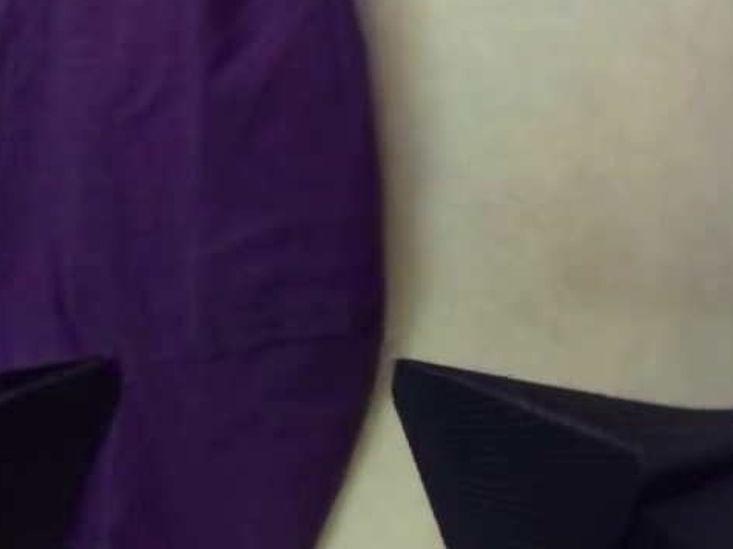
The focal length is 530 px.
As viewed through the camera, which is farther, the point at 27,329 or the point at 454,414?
the point at 27,329

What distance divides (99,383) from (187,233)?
8.6 centimetres

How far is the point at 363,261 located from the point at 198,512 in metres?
0.117

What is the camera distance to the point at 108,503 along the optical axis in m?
0.196

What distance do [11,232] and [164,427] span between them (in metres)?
0.130

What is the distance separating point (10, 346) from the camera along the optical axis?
0.717ft

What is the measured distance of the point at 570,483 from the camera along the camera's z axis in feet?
0.200

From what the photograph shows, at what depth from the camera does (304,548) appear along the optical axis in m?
0.172

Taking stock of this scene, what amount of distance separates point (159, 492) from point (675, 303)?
0.193 meters

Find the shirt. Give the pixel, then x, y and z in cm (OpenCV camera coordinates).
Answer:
(215, 191), at (-4.7, -2.6, 16.1)

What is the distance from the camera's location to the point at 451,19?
148 millimetres

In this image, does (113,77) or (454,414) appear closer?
(454,414)

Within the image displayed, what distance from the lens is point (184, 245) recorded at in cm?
17.0

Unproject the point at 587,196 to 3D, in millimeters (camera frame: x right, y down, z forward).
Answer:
(63, -21, 140)

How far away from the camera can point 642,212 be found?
0.135m

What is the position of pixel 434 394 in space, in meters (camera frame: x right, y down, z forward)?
(0.013, 0.022, 0.097)

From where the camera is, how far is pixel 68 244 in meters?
0.201

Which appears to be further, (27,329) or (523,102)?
(27,329)
